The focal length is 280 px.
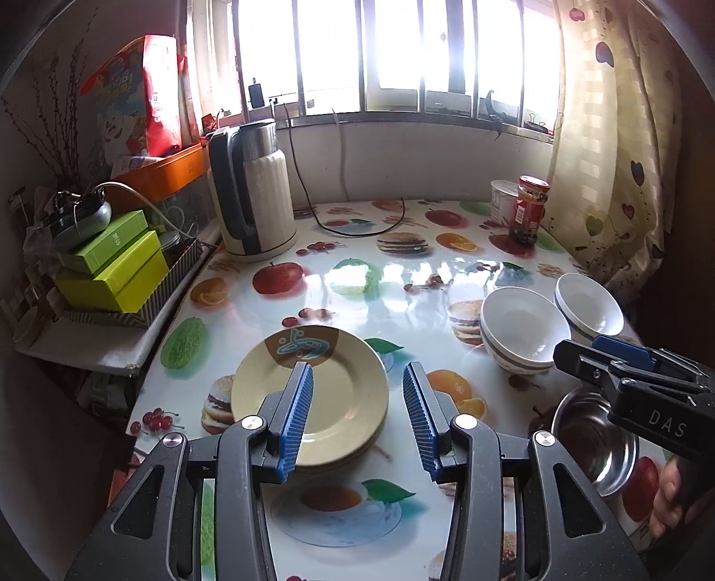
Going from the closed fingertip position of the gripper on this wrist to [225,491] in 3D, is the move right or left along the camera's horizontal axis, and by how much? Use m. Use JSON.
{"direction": "left", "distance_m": 0.030}

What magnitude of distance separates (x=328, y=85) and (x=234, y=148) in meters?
0.352

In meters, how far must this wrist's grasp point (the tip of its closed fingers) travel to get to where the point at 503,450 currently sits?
0.081

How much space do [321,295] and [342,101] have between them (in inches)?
18.91

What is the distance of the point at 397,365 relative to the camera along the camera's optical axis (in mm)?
294

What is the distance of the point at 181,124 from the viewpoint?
0.476 meters

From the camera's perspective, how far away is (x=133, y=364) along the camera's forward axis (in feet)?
0.969

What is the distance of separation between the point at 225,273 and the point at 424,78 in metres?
0.610

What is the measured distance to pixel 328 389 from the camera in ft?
0.824

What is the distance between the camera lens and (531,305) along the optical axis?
0.278 meters

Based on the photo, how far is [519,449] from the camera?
6.1 cm

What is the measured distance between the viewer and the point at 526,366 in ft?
0.712

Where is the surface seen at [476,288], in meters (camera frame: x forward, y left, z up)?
(0.385, -0.181, 0.018)

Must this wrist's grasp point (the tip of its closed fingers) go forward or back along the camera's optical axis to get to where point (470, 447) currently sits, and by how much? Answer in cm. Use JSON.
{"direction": "back", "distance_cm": 6.8}

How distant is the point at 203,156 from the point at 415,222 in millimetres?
520

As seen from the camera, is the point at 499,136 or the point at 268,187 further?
the point at 499,136

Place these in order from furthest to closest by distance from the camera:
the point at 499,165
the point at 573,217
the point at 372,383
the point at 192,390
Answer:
the point at 499,165, the point at 573,217, the point at 192,390, the point at 372,383

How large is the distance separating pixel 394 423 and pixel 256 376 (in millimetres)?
142

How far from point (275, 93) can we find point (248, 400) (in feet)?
2.155

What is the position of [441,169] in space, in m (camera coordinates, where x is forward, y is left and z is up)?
(0.610, -0.216, 0.328)

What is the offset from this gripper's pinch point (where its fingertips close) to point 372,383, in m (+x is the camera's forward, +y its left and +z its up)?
(0.116, -0.016, -0.043)

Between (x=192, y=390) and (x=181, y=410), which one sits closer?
(x=181, y=410)

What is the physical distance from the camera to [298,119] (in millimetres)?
529

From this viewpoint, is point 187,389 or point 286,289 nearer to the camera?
point 187,389

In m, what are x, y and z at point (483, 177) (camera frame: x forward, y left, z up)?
(0.617, -0.337, 0.323)

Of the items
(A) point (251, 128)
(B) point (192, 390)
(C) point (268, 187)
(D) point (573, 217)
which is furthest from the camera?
(D) point (573, 217)

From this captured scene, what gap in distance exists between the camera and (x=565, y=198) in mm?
503
